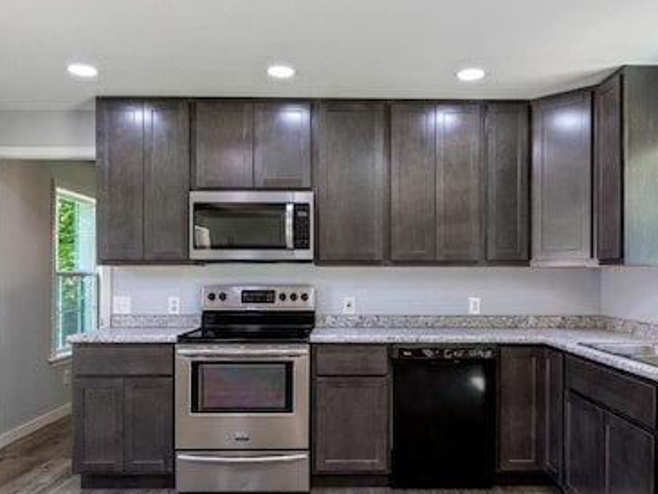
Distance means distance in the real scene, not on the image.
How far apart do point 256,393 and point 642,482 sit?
2035 mm

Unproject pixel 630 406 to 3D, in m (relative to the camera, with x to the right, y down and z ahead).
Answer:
(1.27, 0.68, 2.19)

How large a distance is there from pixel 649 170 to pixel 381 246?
1.61 metres

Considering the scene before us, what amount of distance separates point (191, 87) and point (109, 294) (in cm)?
156

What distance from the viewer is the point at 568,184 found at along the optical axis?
3318 millimetres

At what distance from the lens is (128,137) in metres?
3.62

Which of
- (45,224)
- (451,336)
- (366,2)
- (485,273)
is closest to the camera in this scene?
(366,2)

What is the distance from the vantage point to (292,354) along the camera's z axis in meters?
3.20

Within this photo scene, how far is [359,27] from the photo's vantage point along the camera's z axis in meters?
2.57

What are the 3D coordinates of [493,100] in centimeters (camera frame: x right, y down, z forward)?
(108, -95, 357)

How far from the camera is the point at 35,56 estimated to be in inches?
118

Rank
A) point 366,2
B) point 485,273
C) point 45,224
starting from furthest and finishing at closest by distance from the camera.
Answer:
point 45,224, point 485,273, point 366,2

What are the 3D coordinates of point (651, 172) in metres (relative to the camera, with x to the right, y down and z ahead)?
(1.76, -0.40, 2.91)

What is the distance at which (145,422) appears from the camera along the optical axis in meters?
3.23

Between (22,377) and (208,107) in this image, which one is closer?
(208,107)

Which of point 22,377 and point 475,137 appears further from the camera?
point 22,377

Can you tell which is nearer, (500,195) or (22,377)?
(500,195)

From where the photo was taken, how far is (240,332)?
3.60m

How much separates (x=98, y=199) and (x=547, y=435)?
10.4ft

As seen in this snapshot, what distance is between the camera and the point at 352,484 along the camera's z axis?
3229mm

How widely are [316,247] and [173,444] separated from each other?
1.49m

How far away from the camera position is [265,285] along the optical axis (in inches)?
151

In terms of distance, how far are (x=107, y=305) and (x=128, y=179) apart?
94 centimetres
